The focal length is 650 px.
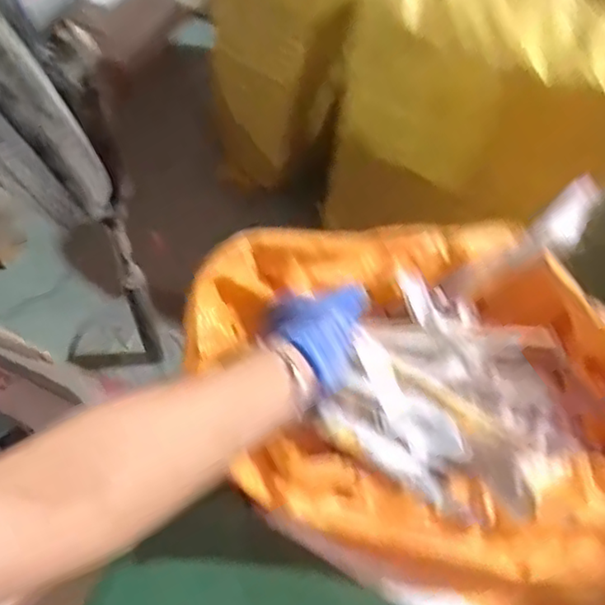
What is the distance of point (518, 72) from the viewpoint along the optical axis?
910 millimetres

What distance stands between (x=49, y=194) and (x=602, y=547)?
0.738m

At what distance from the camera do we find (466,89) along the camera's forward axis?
1098mm

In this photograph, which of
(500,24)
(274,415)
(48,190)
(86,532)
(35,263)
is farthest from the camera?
(35,263)

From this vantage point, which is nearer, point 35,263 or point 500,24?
point 500,24

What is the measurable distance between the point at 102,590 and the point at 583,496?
0.451 meters

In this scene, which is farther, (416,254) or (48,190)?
(48,190)

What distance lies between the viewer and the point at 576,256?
5.041 ft

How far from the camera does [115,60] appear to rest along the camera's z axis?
1687mm

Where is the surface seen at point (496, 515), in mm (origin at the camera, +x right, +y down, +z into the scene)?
(169, 190, 588)

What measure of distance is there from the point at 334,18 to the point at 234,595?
3.704 feet

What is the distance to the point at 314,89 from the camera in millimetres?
1466

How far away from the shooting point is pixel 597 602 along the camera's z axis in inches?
25.73

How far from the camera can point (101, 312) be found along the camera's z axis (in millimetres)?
1413

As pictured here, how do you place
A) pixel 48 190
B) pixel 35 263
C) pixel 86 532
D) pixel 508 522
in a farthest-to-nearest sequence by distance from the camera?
pixel 35 263
pixel 48 190
pixel 508 522
pixel 86 532

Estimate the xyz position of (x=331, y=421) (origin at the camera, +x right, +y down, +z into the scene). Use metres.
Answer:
(0.022, 0.100, 0.539)

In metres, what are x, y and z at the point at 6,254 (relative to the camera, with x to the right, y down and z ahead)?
(-0.728, -0.118, 1.519)

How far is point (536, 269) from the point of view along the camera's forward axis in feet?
2.134

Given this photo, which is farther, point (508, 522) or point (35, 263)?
point (35, 263)

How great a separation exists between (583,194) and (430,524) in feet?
1.171

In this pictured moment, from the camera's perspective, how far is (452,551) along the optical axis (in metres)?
0.577

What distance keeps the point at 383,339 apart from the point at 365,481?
0.436 feet

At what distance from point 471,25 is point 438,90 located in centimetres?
11.6
